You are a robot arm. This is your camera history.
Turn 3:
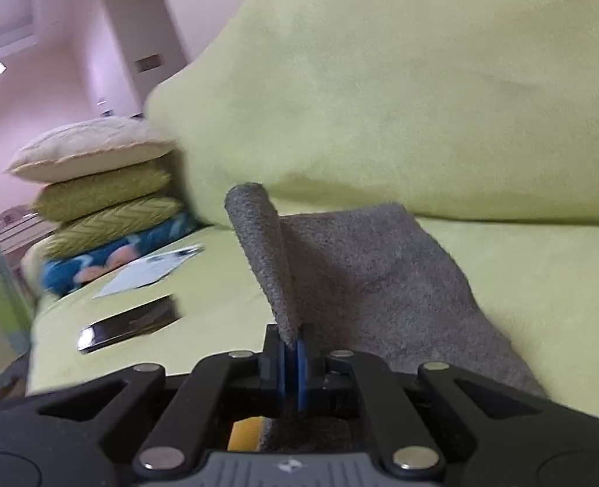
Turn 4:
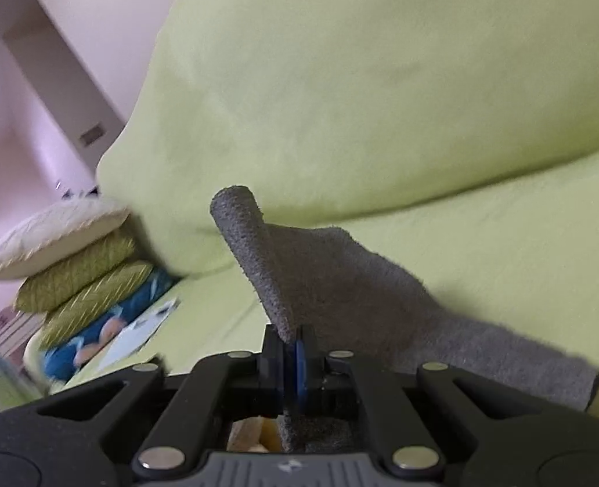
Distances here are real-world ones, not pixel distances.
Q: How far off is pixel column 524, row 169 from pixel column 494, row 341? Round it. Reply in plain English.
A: It comes to 0.23 m.
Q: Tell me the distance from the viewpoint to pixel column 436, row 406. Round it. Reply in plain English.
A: Depth: 0.07 m.
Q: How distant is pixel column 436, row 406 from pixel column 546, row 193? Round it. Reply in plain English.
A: I'd say 0.29 m.
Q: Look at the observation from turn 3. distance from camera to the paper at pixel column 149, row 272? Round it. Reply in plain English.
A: Around 0.81 m.
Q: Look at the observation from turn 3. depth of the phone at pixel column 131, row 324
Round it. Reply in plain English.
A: 0.58 m or so.
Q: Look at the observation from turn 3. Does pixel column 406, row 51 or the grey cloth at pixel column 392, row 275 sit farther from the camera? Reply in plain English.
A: It's pixel column 406, row 51.
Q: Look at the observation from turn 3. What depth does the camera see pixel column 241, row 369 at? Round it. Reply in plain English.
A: Somewhere near 0.10 m.
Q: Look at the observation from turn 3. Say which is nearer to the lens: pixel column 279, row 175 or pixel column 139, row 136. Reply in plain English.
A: The nearer one is pixel column 279, row 175.
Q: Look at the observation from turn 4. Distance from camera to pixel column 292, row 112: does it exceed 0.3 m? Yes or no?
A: Yes
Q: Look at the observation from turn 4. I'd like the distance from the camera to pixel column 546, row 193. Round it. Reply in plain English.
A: The depth is 0.30 m.
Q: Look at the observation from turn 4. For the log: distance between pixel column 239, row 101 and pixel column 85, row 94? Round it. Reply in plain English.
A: 2.35 m
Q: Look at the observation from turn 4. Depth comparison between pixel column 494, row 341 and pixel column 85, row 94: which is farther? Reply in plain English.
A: Farther: pixel column 85, row 94
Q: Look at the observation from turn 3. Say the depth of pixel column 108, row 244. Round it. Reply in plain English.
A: That's 1.03 m.
